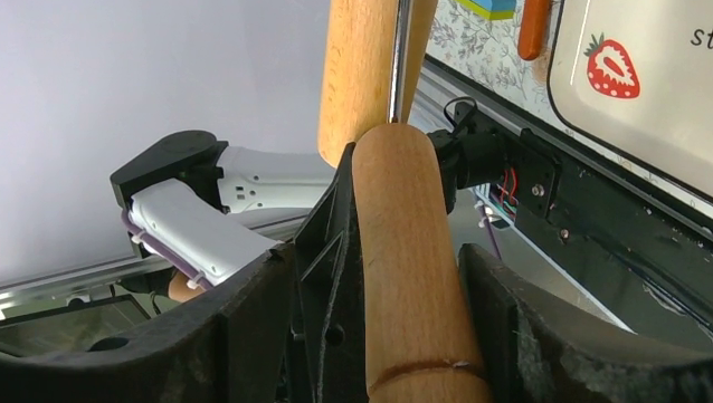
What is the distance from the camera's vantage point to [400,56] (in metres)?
0.164

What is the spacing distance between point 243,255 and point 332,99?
24.8 cm

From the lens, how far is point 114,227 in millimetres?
786

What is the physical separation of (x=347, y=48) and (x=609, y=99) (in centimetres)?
33.6

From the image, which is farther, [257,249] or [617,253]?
[617,253]

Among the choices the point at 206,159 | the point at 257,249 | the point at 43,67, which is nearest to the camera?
the point at 257,249

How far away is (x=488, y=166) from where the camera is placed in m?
0.558

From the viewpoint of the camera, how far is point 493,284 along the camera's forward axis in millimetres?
104

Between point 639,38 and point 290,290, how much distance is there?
37.6cm

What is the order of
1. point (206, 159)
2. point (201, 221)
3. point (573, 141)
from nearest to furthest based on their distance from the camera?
point (201, 221) < point (573, 141) < point (206, 159)

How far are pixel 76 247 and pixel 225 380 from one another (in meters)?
0.815

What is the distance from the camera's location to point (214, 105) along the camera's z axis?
2.420 feet

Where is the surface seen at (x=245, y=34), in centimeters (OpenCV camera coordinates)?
(-16.0, -24.3, 69.9)

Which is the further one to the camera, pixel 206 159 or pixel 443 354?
pixel 206 159

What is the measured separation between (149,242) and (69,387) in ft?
1.444

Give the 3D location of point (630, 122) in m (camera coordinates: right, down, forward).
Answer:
(0.234, -0.068, 0.398)

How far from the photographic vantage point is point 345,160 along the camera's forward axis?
0.652 feet

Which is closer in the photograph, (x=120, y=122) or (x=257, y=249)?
(x=257, y=249)

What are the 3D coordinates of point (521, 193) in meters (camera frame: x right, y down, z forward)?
(0.194, -0.009, 0.560)

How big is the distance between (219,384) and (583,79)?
0.450 meters

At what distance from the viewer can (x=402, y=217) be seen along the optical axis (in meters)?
0.135

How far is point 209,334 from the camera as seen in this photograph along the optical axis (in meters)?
0.080

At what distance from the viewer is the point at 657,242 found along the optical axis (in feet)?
1.322
